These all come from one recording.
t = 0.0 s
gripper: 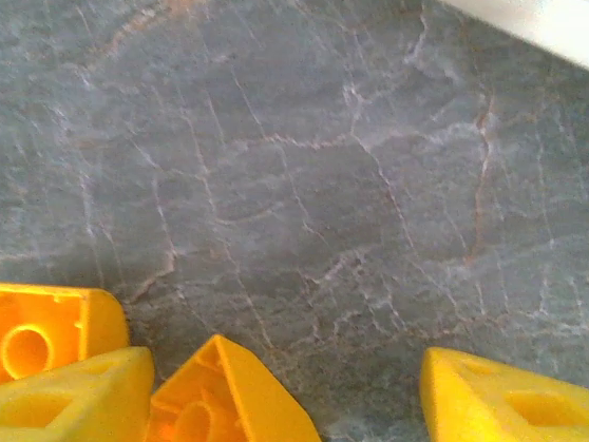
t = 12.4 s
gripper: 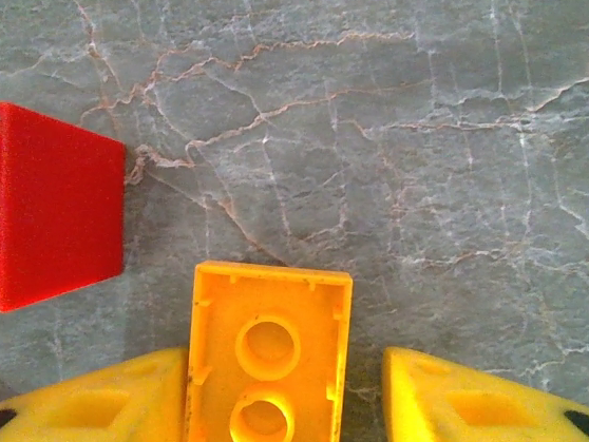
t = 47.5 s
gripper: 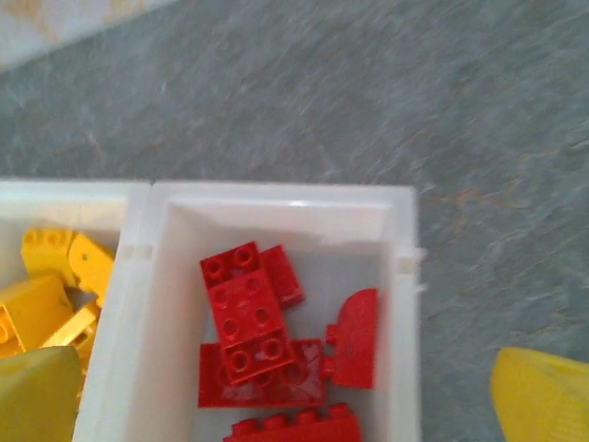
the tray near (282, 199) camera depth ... 18.2 centimeters
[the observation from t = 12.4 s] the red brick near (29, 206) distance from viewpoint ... 6.4 centimeters
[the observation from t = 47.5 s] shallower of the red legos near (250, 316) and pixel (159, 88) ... The red legos near (250, 316)
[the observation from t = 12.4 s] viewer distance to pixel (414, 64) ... 9.3 centimeters
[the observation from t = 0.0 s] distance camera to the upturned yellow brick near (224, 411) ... 9.1 centimeters
